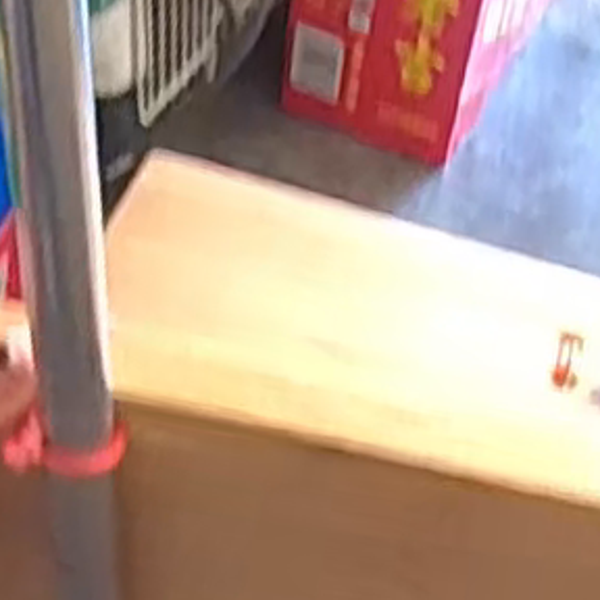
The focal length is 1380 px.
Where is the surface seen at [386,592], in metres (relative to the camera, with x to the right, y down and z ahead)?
(0.022, 0.075, 0.355)

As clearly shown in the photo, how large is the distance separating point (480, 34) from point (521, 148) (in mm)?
111

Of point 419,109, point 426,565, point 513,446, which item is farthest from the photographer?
point 419,109

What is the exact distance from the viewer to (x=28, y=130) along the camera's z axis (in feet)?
0.799

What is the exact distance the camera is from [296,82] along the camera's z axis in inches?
34.83

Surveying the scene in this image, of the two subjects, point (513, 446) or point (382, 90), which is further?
point (382, 90)

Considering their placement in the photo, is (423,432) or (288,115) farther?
(288,115)

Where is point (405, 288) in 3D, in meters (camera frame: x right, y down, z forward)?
(0.040, -0.004, 0.523)

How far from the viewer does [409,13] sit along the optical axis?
814 mm

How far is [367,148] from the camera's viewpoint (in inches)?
35.36

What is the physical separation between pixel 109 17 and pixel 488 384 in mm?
272

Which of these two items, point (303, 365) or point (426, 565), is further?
point (303, 365)

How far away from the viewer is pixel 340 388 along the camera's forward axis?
489 mm

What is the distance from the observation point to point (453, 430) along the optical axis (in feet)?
1.585

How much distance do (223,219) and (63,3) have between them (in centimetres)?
30.4

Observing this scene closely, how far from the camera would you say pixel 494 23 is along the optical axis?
32.93 inches

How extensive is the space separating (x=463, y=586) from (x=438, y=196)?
539mm

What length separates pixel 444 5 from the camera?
2.620 ft

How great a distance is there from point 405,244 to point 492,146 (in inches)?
15.23

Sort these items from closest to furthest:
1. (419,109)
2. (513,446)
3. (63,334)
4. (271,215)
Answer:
(63,334) < (513,446) < (271,215) < (419,109)

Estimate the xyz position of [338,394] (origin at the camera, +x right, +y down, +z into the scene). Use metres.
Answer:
(0.014, 0.033, 0.487)

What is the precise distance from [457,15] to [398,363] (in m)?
0.360

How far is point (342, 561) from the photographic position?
353 millimetres
